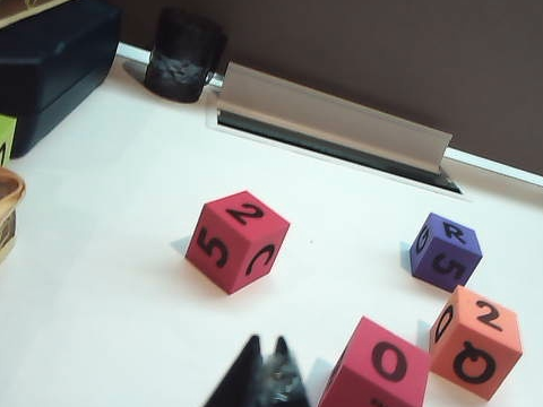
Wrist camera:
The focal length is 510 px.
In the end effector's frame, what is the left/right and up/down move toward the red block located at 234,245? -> Left by 0.052 m; down by 0.162 m
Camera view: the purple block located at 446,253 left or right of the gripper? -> Right
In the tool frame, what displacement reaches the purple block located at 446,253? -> Right by 0.130 m; down by 0.246 m; forward by 0.319 m
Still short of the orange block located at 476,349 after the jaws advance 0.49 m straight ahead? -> No
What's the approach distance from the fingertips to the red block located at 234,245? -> ~0.228 m
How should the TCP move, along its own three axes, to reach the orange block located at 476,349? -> Right by 0.126 m; down by 0.233 m; forward by 0.198 m
